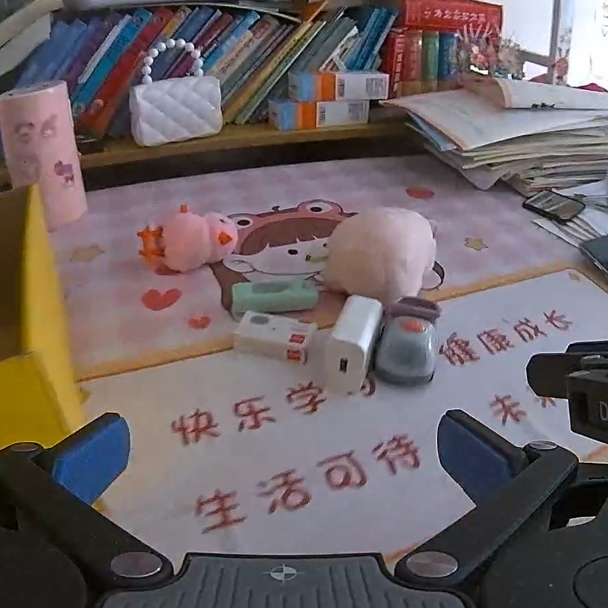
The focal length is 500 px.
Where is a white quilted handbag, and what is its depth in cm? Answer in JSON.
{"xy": [169, 111], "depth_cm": 62.4}
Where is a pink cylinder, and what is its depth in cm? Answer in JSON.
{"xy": [34, 117], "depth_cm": 45.9}
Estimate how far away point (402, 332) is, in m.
0.319
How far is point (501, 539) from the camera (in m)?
0.063
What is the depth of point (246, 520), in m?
0.248
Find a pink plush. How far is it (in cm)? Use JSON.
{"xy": [384, 248], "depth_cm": 36.4}
